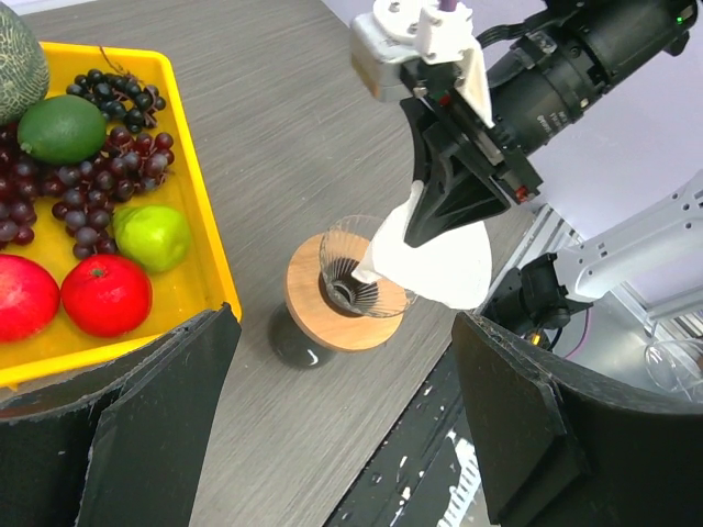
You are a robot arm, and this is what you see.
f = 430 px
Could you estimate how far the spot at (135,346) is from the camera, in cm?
38.2 centimeters
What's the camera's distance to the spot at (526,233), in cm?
78.6 centimeters
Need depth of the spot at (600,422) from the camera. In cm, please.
6.5 centimeters
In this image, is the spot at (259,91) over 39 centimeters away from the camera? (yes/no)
yes
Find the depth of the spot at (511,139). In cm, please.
22.8 centimeters
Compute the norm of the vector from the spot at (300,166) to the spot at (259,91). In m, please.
0.143 meters
